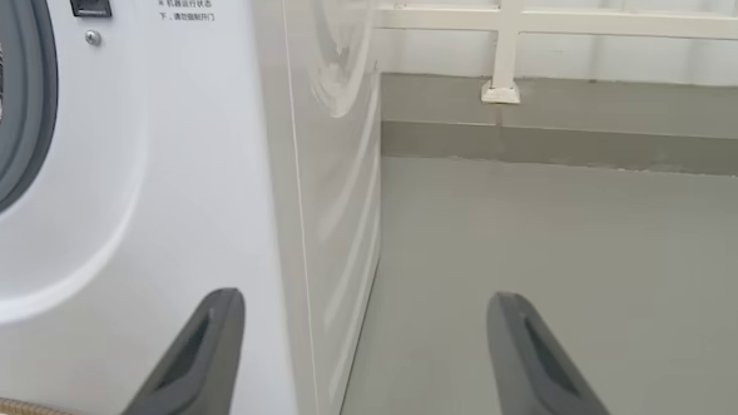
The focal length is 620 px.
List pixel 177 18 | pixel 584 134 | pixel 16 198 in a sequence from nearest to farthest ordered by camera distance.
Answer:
pixel 177 18 < pixel 16 198 < pixel 584 134

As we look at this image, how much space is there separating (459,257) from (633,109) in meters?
0.487

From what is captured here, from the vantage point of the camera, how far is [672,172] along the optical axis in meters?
1.025

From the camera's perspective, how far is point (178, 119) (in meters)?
0.327

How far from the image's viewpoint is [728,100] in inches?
44.36

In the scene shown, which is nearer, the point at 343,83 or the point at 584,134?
the point at 343,83

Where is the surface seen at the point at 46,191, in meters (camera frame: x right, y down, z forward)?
(-0.209, -0.010, 0.391)

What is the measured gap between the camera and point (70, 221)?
1.306 ft

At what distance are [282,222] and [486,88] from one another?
31.94 inches

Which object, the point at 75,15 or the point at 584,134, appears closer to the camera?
the point at 75,15

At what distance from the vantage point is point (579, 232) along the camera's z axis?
892 millimetres

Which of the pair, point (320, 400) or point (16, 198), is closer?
point (16, 198)

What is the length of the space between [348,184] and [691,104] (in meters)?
0.822

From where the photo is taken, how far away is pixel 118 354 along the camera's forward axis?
1.433 feet

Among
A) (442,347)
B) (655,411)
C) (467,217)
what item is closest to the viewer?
(655,411)

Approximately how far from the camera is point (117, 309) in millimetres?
411

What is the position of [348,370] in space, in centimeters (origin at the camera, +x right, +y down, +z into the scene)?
(-2.1, 17.6, 65.8)

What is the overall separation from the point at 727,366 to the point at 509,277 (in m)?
0.260

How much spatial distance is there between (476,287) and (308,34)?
19.49 inches

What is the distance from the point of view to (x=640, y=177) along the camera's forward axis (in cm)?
101.3

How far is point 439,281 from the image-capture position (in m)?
0.803

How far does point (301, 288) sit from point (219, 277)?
6.6 centimetres

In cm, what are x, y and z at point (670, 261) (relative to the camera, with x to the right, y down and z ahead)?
(40.6, 7.3, 83.4)
